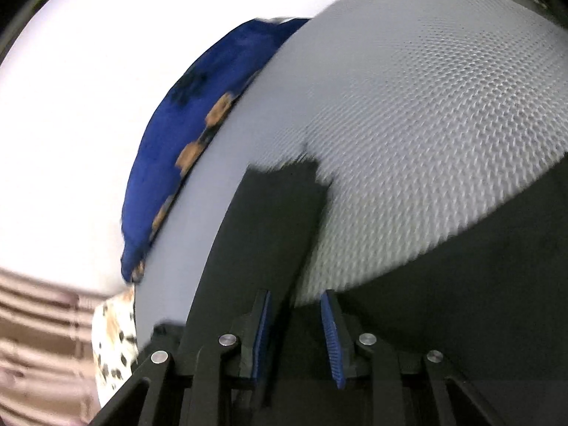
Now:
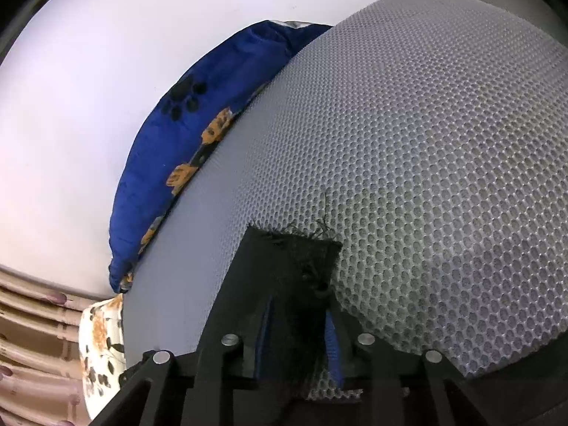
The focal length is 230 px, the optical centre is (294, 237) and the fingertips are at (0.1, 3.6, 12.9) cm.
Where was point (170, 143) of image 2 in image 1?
[179, 126]
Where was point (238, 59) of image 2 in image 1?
[234, 51]
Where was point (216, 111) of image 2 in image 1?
[219, 95]
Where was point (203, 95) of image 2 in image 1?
[206, 82]
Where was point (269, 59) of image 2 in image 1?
[260, 50]
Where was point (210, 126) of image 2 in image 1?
[214, 108]
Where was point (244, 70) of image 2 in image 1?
[240, 60]
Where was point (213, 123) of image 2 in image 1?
[216, 106]
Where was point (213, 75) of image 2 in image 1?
[214, 65]
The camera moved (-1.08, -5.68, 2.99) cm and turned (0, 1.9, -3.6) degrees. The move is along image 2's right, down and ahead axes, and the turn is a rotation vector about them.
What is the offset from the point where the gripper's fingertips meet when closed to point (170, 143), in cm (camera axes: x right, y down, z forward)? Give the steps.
Same point in image 1: (179, 126)
Lens distortion: too large to triangulate
Estimated depth ≈ 25.7 cm
Right of the camera ≈ -16.7 cm
Down from the camera ≈ -12.7 cm
From the fingertips = (right, down, depth) - fingertips = (-16.7, -12.7, 25.7) - (0.1, 3.6, 12.9) = (-16.8, -16.3, 12.8) cm
Between the fingers? no
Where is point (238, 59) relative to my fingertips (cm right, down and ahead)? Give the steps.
Same point in image 1: (234, 51)
Lens distortion: too large to triangulate
Estimated depth ≈ 19.8 cm
Right of the camera ≈ -6.4 cm
Down from the camera ≈ -20.3 cm
From the fingertips = (right, down, depth) - fingertips = (-6.4, -20.3, 19.8) - (0.1, 3.6, 12.9) = (-6.5, -23.9, 6.9) cm
Between the fingers? no
